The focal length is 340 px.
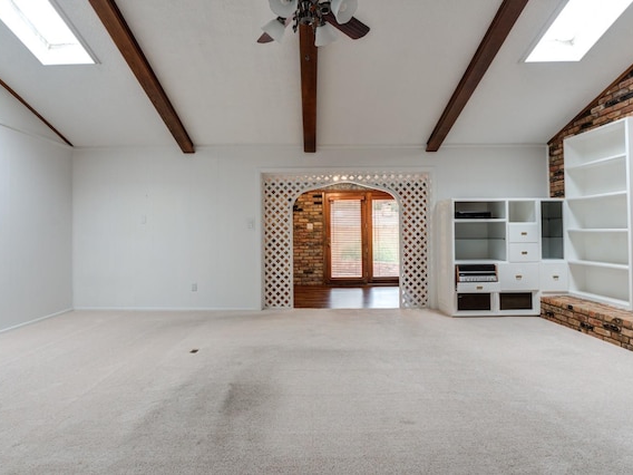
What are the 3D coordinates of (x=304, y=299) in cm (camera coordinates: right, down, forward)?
(-22, 110, 609)

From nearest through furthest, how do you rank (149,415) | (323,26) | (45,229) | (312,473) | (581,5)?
(312,473), (149,415), (323,26), (581,5), (45,229)

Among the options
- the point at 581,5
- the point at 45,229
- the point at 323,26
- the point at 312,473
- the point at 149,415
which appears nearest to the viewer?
the point at 312,473

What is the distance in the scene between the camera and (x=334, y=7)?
2.17 meters

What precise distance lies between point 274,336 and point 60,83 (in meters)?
3.67

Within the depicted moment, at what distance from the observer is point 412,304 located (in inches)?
202

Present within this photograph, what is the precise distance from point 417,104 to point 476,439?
11.8 feet

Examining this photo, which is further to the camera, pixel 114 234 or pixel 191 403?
pixel 114 234

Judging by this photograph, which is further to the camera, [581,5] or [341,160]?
[341,160]

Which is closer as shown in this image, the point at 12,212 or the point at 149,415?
the point at 149,415

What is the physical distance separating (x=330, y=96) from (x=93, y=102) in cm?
284

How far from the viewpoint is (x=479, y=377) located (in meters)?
2.58

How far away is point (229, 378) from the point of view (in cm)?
254

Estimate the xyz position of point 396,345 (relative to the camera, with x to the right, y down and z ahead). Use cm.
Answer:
(77, 105, 335)

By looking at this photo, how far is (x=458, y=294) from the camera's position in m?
4.50

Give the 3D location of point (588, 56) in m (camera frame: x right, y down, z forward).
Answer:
(2.80, -1.87, 3.62)

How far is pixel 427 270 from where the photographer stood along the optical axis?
511 cm

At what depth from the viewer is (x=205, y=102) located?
13.4 feet

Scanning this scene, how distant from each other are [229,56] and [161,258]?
2.95 meters

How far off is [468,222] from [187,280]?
13.5ft

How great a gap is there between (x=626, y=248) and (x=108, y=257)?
6662 millimetres

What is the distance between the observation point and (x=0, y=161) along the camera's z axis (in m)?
3.74

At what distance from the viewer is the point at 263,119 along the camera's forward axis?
14.4 ft
